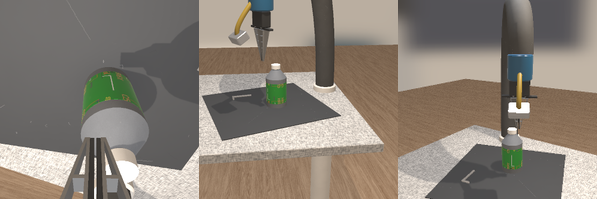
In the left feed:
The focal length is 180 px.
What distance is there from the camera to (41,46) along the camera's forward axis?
231mm

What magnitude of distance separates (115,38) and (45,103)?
5.78 inches

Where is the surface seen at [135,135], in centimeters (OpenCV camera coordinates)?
(3.3, 3.3, 16.5)

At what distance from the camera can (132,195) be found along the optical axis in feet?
1.272

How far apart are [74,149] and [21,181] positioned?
1410 millimetres

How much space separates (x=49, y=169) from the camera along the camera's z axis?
37.0cm

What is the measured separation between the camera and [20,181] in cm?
147.1

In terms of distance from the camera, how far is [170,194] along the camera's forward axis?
430 mm

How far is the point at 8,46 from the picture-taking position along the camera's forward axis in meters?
0.229

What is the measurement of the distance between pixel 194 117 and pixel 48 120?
245 millimetres

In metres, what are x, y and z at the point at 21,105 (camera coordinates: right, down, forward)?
(-0.126, 0.010, 0.280)

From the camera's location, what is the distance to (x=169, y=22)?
8.74 inches

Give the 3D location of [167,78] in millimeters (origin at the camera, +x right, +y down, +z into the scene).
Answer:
(99, -30, 264)

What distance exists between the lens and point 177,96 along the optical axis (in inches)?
11.10

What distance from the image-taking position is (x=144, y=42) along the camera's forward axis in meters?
0.234
